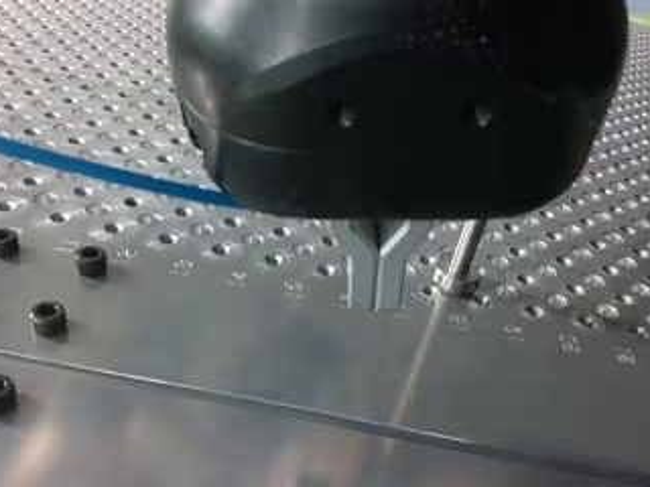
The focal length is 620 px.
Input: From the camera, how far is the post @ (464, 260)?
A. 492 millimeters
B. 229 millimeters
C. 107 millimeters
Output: B. 229 millimeters
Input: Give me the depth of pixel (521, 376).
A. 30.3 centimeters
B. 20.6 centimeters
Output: B. 20.6 centimeters
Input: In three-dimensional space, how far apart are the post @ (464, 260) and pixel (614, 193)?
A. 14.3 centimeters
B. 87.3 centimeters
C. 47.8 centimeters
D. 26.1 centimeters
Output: A. 14.3 centimeters
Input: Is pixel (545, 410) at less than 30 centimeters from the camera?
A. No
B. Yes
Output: B. Yes
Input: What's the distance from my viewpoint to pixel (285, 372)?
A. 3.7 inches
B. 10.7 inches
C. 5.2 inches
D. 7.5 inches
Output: D. 7.5 inches
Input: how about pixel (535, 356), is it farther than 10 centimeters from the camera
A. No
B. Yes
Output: B. Yes
